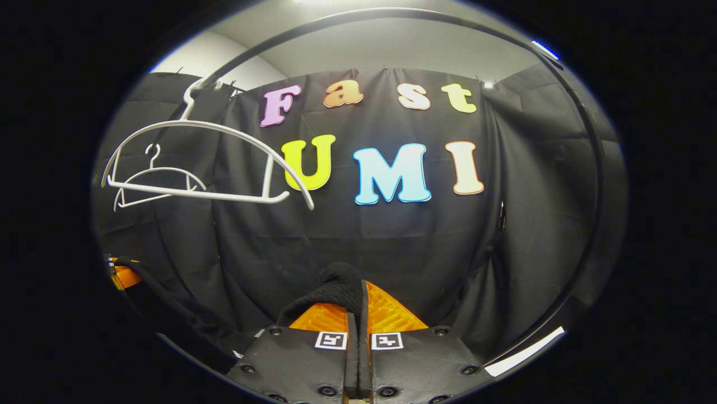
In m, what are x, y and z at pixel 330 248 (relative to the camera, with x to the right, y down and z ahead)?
(-0.135, 0.219, 0.783)

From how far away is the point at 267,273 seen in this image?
80.1 centimetres

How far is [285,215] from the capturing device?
0.820m

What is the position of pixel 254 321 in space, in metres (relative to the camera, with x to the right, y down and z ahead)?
(-0.711, 0.874, 0.792)

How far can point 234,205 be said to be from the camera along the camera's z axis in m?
0.828

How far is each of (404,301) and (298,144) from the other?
3.434ft

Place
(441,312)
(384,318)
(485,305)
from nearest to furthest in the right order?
(384,318) < (485,305) < (441,312)

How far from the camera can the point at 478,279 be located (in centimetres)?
72.2

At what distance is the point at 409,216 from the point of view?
75.1 cm

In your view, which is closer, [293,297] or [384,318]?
[384,318]

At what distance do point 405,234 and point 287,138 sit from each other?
32.62 inches

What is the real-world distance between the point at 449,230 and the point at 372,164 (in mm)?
488

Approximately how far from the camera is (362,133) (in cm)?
81.9

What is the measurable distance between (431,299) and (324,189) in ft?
2.638

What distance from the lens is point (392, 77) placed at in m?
0.817

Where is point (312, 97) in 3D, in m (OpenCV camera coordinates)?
(-0.290, -0.748, 0.871)

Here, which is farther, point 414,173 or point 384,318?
point 414,173

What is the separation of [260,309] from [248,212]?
2.452ft

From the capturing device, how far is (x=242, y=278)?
809mm

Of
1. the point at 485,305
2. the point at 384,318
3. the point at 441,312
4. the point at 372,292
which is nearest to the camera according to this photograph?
the point at 384,318

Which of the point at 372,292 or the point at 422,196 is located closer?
the point at 372,292

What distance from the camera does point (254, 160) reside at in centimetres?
85.7

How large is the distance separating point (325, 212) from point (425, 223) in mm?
450
